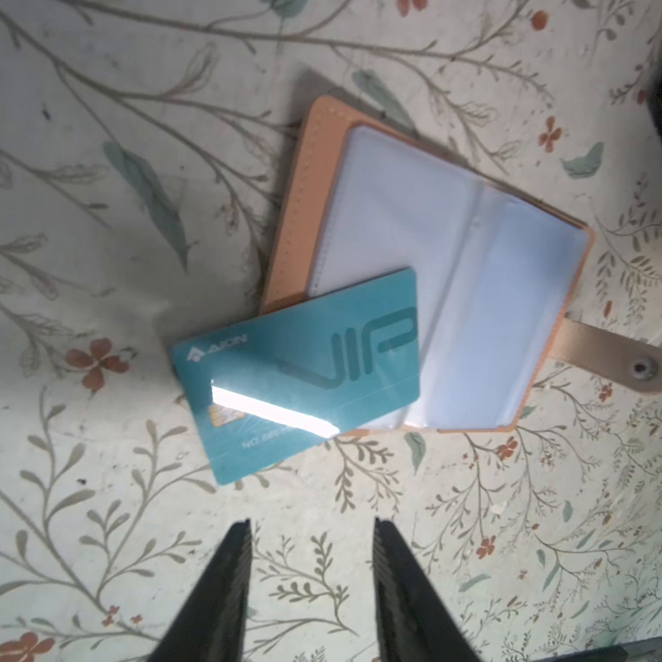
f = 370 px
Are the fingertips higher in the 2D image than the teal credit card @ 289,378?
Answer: no
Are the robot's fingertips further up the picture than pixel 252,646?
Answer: yes
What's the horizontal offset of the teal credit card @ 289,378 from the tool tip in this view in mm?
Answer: left 7
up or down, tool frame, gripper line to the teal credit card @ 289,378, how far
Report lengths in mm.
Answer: up 17
